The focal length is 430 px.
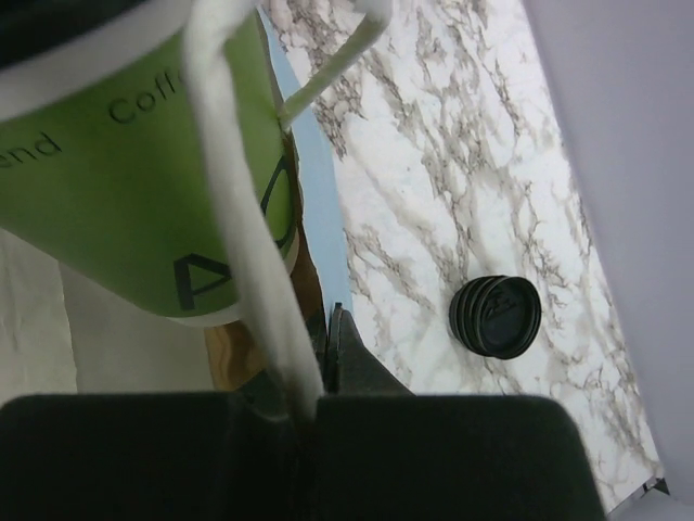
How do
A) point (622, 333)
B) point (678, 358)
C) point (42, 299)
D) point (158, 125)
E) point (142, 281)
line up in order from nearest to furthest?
point (158, 125)
point (142, 281)
point (42, 299)
point (678, 358)
point (622, 333)

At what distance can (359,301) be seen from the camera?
18.03 inches

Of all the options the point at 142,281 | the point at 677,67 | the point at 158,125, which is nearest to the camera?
the point at 158,125

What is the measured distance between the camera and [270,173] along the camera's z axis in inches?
4.39

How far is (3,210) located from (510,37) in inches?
24.75

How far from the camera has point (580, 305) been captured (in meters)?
0.577

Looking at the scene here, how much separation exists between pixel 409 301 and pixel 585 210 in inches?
12.14

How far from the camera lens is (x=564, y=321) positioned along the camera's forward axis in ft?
1.852

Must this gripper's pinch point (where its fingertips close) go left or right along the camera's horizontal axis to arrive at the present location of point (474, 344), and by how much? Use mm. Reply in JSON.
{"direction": "right", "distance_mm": 141}

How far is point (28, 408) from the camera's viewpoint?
0.112ft

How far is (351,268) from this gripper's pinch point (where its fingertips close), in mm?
308

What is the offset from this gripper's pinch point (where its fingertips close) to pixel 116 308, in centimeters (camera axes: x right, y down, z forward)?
(-19.6, 2.0, 21.7)

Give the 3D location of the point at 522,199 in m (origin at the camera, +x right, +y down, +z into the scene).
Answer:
(0.223, -0.082, 0.550)

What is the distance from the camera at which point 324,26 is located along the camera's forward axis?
0.461 m

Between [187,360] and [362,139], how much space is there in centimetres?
29.0

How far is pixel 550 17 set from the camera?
1.811ft

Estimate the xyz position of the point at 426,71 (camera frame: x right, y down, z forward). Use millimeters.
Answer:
(92, -229, 507)

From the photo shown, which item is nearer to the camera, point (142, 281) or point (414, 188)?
point (142, 281)

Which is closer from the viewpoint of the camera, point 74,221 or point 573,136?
point 74,221

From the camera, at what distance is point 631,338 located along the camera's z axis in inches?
23.55

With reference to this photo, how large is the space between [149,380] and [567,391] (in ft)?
1.660

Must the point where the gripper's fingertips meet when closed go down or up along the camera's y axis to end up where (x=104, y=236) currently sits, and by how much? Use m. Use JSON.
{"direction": "up", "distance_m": 0.025}

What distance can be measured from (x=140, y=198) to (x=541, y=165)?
1.906 ft

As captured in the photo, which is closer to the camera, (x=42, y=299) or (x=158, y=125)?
(x=158, y=125)

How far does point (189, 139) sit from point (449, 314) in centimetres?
45.3

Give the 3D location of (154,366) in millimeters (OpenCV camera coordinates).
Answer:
(-172, 91, 373)

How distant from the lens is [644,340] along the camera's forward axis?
58.3cm
